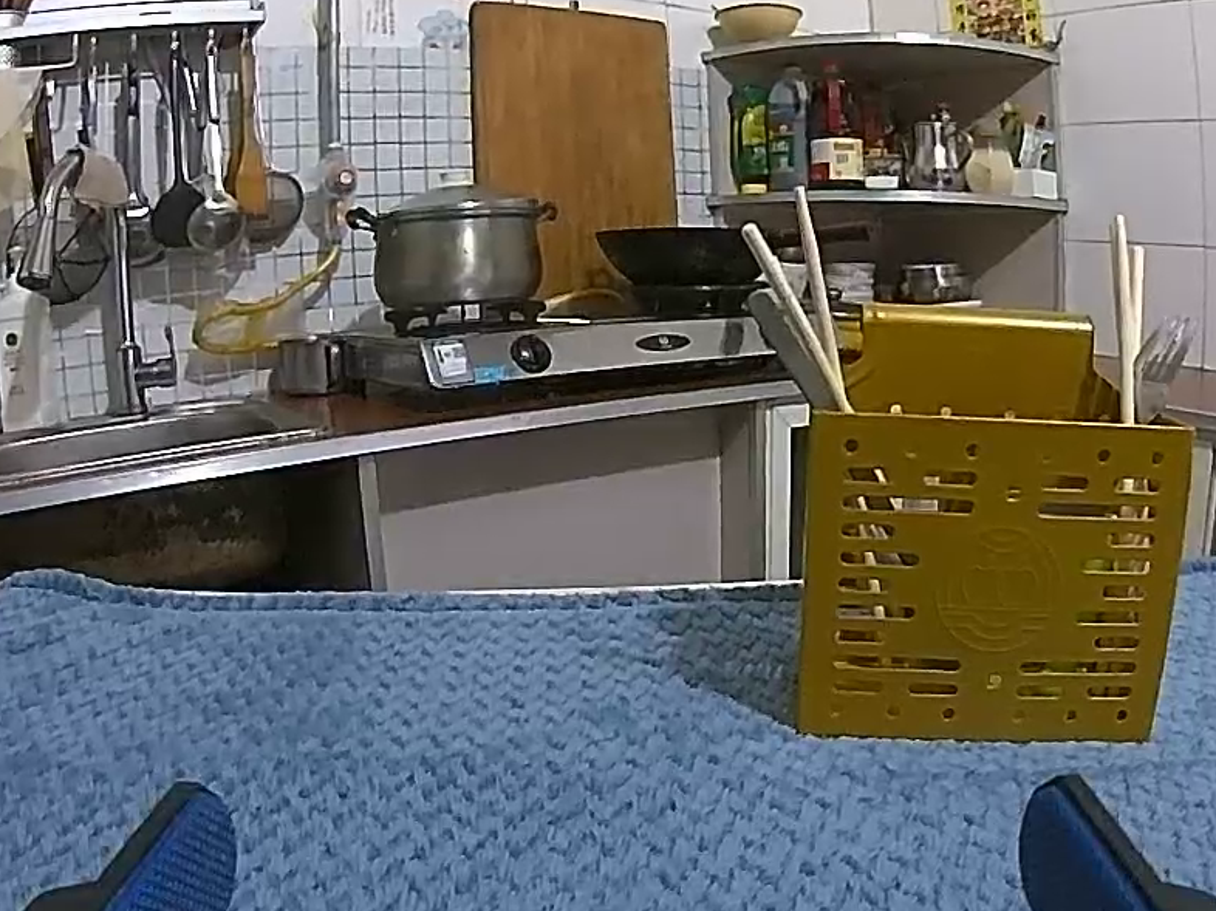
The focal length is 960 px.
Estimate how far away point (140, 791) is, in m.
0.319
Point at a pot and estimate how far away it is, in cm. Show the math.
Position in the image: (454, 246)
Edge pixels: (448, 188), (458, 306)
Span in pixels = √((458 - 448)² + (306 - 188)²) = 118 px
Real span ≈ 16.4 cm
Depth = focal length × real span / span in pixels = 960 × 16.4 / 118 = 133.4 cm
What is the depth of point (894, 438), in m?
0.334
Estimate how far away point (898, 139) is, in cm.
184.7
